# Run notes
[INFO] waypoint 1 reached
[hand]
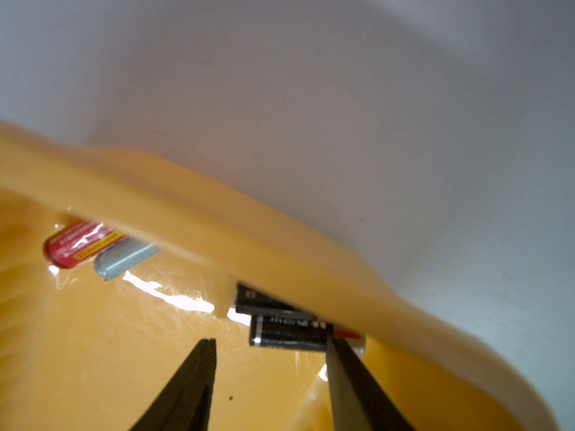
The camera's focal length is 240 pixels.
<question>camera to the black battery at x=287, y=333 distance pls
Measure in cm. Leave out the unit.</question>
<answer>9.3</answer>
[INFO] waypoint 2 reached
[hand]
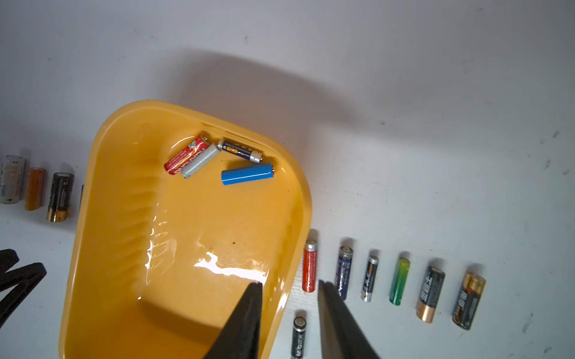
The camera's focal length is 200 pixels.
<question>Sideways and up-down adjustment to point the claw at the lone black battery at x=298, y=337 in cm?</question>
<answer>right 1.1, down 13.7</answer>
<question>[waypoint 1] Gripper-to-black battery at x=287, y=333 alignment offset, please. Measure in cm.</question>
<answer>right 0.7, up 0.8</answer>
